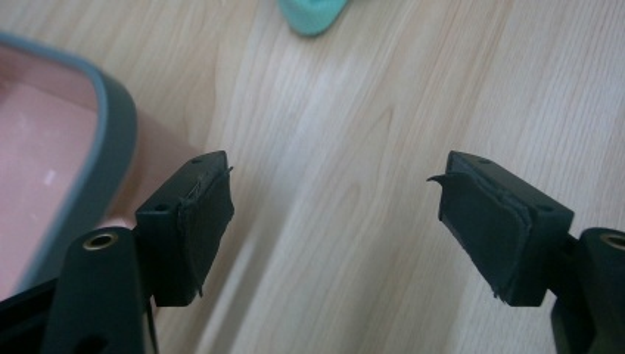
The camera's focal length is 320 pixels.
range to the spot at pixel [369, 154] = 180 millimetres
the spot at pixel [257, 123] range from camera = 204 millimetres
lens-to-spot at pixel [322, 202] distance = 180 millimetres
the spot at pixel [466, 180] depth value = 92 millimetres
the spot at pixel [205, 162] observed depth = 96 millimetres
measured depth of the spot at pixel [575, 223] = 147 millimetres
